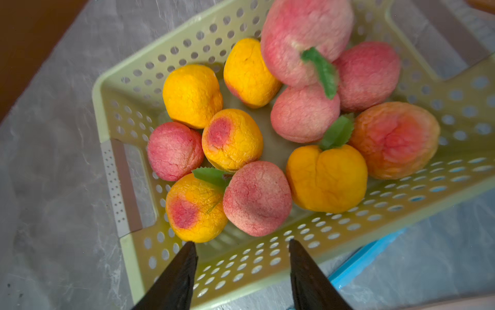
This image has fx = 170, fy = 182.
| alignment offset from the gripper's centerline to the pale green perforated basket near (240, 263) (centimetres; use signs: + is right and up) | [-0.2, -5.9] |
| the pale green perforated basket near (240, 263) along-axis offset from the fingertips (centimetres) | 3.1 |
